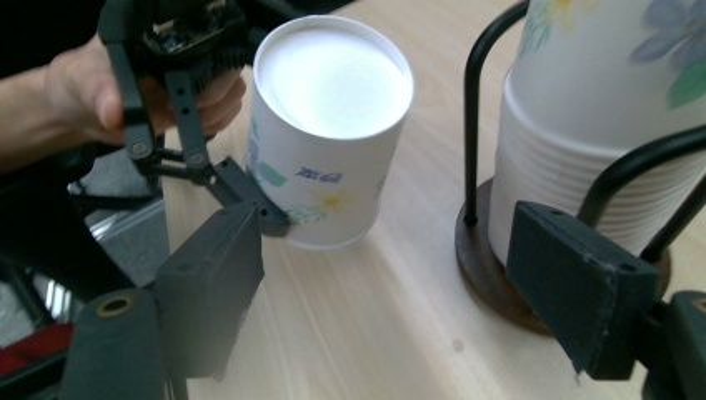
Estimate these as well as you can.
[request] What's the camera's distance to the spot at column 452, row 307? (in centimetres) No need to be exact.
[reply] 21
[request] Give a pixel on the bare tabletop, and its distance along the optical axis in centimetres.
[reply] column 367, row 334, 21 cm
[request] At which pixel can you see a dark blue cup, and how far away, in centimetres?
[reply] Not found
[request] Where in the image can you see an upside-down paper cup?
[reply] column 325, row 142
